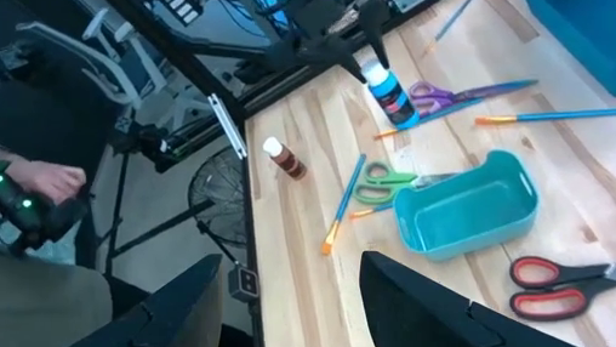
In this picture, the red scissors at pixel x=559, y=294 is left of the gripper or right? -> Right
How far does the hand have to reach forward to get level with the red scissors at pixel x=559, y=294 (centimetres)? -> 26 centimetres
Does the hand have to go higher or lower in its camera image to point at the red scissors at pixel x=559, y=294? -> Down
